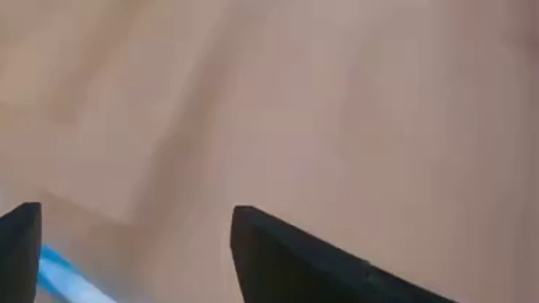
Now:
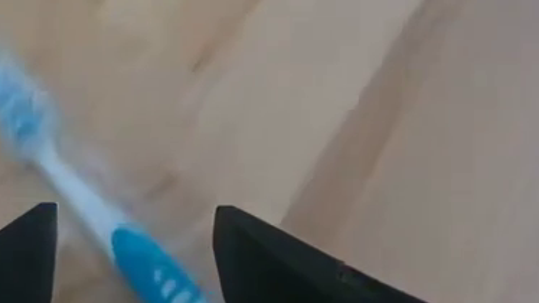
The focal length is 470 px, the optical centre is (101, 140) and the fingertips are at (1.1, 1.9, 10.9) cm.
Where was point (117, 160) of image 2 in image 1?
[9, 193]
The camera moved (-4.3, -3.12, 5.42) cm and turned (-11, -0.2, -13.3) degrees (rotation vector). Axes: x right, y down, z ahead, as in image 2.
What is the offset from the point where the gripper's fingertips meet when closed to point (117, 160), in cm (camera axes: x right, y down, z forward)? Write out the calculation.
Match in image 1: (9, 193)
Lens distortion: small
With the camera's turn undone = (9, 193) rotated by (11, 0.2, 13.3) degrees = (11, 81)
Parallax in x = 11 - 117 = -106 px
Pixels from centre = 11 - 101 = -90 px
Depth = (focal length × move right - pixels from centre × move ahead) / parallax = (470 × (-4.3) - (-90) × 5.42) / (-106) = (-2021 - (-487.8)) / (-106) = -1533.2 / (-106) = 14.5 cm
Right of the camera = (x - centre x) × depth / focal length = (117 - 101) × 14.5 / 470 = 0.5 cm
Down from the camera = (y - centre y) × depth / focal length = (160 - 140) × 14.5 / 470 = 0.6 cm
From the fingertips = (right, down, depth) - fingertips = (0.5, 0.6, 14.5) - (1.1, 1.9, 10.9) = (-0.6, -1.3, 3.6) cm
Would the fingertips close on that exact spot? no
